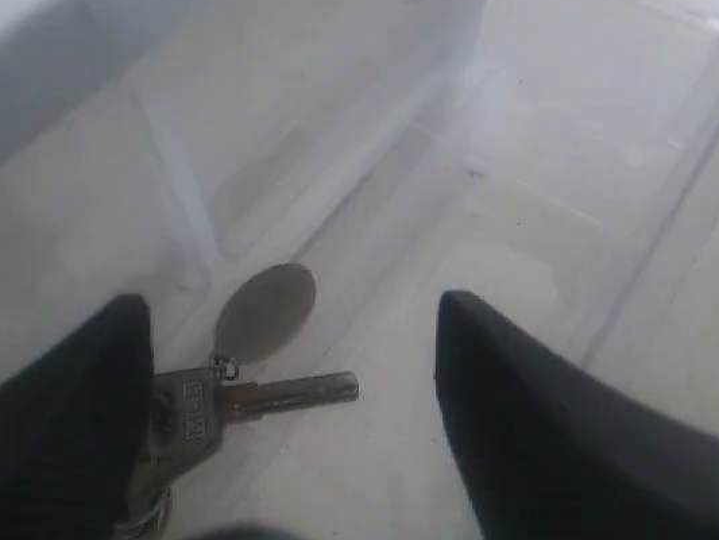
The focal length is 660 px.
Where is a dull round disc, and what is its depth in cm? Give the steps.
Location: (269, 311)
Edge pixels: (225, 354), (309, 270)
Size in the image = sqrt((309 - 225)^2 + (354 - 270)^2) = 119 px
True size ≈ 5.6 cm
Distance = focal length * true size / size in the image = 660 * 5.6 / 119 = 31.1 cm
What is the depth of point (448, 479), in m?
0.264
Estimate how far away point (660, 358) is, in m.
0.282
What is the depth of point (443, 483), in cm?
26.4
